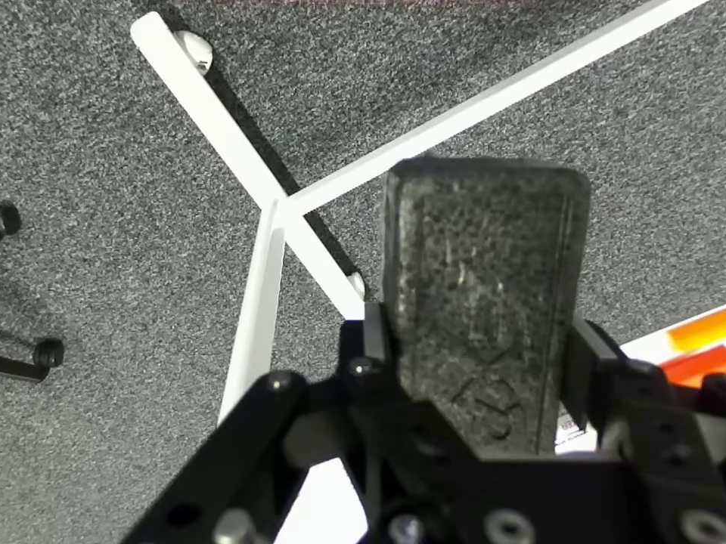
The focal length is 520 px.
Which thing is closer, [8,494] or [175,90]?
[175,90]

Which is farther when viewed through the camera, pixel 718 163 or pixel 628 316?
pixel 628 316

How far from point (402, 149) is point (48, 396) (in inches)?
46.42

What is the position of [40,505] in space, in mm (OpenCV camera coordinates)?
(-1043, 755, 1677)

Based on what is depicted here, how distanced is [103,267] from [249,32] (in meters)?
0.625

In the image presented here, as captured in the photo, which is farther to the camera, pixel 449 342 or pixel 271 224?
pixel 271 224

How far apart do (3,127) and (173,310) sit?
51.4 cm

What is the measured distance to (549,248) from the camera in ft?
0.462

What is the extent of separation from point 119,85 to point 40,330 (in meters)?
0.672

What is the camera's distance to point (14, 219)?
108.1cm

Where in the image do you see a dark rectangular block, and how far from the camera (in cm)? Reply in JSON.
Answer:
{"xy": [485, 264], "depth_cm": 14.2}

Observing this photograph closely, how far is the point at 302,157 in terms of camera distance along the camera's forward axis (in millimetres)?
1060

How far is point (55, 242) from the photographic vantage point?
1133 mm

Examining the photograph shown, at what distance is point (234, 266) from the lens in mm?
1203

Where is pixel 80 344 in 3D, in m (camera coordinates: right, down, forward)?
(-0.710, 0.182, 1.303)

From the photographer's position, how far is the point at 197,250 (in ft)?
3.844

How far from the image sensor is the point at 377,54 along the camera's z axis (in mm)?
956

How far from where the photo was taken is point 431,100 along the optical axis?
1.013m
